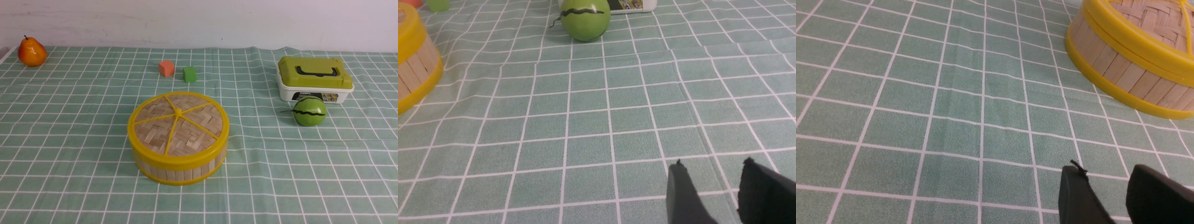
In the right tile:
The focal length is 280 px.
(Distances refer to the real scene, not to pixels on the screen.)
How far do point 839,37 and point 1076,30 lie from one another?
0.924ft

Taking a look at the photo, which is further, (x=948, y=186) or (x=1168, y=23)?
(x=1168, y=23)

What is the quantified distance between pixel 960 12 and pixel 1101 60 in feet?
0.651

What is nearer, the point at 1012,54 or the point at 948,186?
the point at 948,186

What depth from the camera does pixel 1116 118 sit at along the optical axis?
322mm

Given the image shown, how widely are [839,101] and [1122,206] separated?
25.5cm

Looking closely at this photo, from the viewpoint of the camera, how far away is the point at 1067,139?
0.278 metres

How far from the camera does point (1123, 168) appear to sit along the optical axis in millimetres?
272

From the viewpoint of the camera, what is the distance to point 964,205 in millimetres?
203

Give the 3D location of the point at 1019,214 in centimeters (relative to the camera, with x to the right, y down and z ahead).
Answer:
(1.7, 7.4, 21.0)

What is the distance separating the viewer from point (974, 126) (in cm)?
25.7

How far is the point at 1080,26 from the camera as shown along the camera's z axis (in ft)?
1.197

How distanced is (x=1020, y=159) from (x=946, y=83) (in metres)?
0.109

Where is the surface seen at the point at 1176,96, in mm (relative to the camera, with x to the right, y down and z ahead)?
(208, -22, 326)

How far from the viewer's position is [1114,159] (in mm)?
278

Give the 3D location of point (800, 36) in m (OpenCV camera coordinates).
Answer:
(-0.191, -0.077, 0.273)

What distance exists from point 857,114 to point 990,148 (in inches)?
4.48

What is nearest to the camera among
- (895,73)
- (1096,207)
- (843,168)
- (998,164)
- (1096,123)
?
(1096,207)

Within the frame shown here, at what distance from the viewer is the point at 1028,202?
21.9cm

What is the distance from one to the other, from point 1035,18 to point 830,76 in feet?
0.994

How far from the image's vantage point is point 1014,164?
0.240 metres

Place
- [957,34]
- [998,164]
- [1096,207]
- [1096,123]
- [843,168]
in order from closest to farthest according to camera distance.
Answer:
1. [1096,207]
2. [843,168]
3. [998,164]
4. [1096,123]
5. [957,34]

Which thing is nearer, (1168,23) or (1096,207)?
(1096,207)
